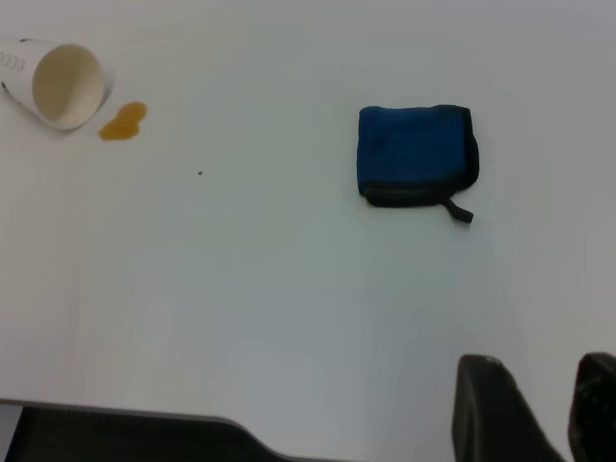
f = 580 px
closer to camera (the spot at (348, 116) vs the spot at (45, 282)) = spot at (45, 282)
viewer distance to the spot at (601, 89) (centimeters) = 62
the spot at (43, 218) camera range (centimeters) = 58
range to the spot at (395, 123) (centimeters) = 60
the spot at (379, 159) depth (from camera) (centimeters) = 58
